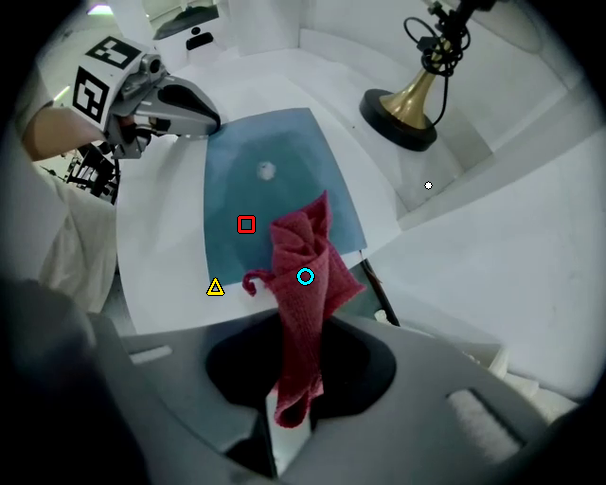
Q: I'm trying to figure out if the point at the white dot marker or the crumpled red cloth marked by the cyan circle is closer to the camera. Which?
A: The crumpled red cloth marked by the cyan circle.
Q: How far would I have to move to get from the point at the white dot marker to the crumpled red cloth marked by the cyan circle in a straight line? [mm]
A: ~195 millimeters.
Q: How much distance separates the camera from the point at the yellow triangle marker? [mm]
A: ~112 millimeters.
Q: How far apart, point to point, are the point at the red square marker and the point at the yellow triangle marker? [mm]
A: ~63 millimeters.
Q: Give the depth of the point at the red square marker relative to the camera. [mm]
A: ~126 millimeters.
